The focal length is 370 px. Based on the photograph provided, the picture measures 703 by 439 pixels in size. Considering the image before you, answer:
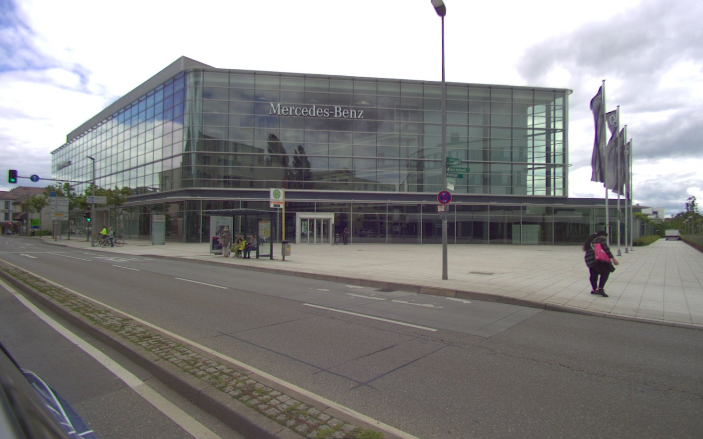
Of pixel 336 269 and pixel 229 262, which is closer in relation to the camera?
pixel 336 269

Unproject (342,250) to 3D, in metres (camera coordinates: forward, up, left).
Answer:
(22.22, -1.93, 0.22)

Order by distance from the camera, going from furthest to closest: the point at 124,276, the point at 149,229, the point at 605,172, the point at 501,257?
the point at 149,229 > the point at 605,172 > the point at 501,257 > the point at 124,276

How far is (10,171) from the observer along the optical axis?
2861 cm

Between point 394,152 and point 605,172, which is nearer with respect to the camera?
point 605,172

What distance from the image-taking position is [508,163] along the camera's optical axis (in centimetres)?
5616

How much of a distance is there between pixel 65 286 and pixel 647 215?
80.8 metres

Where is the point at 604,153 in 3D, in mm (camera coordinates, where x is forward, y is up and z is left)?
(18526, 3221, -13120)

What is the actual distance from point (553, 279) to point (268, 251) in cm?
1439

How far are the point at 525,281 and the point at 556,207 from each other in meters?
50.3

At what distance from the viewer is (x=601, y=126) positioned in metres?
18.5

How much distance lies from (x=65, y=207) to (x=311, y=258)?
4508 cm

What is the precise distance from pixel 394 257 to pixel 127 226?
134ft

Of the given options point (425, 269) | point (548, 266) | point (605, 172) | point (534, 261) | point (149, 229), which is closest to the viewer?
point (425, 269)

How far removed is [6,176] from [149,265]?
25.1 meters

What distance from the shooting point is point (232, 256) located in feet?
53.9

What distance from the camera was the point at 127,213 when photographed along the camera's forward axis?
45648 mm

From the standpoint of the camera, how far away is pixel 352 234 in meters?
36.2

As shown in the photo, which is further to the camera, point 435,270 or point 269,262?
point 269,262

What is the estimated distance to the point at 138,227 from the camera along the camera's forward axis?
43214 millimetres

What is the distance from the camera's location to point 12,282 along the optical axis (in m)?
8.76

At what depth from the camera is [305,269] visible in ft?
40.8

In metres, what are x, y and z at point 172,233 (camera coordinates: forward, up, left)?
(36.70, -1.46, 17.42)
